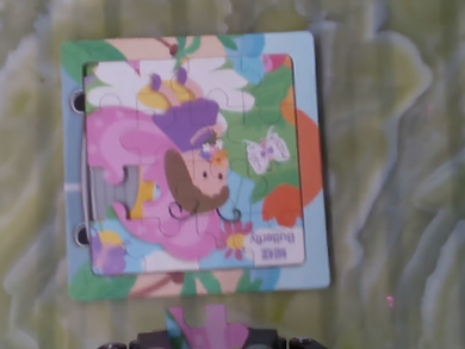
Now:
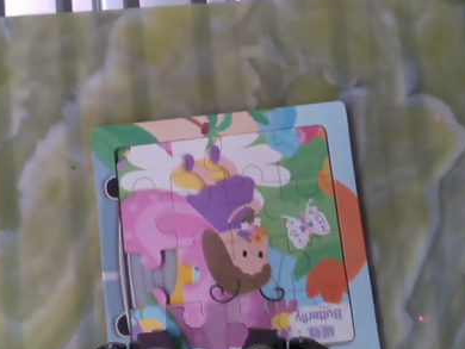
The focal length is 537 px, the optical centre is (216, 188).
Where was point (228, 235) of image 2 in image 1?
[190, 155]
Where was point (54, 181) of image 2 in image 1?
[23, 93]
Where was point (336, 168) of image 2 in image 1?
[300, 98]
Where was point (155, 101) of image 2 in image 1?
[127, 21]
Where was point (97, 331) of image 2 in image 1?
[57, 240]
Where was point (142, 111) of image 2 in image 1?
[113, 29]
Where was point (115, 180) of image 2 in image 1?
[81, 94]
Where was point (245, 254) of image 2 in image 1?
[205, 175]
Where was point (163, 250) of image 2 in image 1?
[126, 166]
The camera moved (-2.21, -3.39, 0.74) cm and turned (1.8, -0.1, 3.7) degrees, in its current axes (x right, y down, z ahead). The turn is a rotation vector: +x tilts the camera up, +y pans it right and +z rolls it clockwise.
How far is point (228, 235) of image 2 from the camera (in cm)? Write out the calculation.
Same point in image 1: (190, 155)
Lens distortion: small
Corrected for the turn = (190, 155) rotated by (-1.8, 0.1, -3.7) degrees = (189, 174)
Disparity in y = 174 - 235 = -61 px
Pixels from centre = 174 - 188 = -14 px
Depth = (focal length * move down - pixels from centre * move ahead) / disparity = (537 * (-3.39) - (-14) * 0.74) / (-61) = (-1820.43 - (-10.36)) / (-61) = -1810.07 / (-61) = 29.7 cm
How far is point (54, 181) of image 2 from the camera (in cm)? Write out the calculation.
Same point in image 1: (23, 93)
Lens distortion: small
Corrected for the turn = (23, 93) rotated by (-1.8, 0.1, -3.7) degrees = (20, 123)
Disparity in y = 123 - 181 = -58 px
Pixels from centre = 123 - 188 = -65 px
Depth = (focal length * move down - pixels from centre * move ahead) / disparity = (537 * (-3.39) - (-65) * 0.74) / (-58) = (-1820.43 - (-48.1)) / (-58) = -1772.33 / (-58) = 30.6 cm
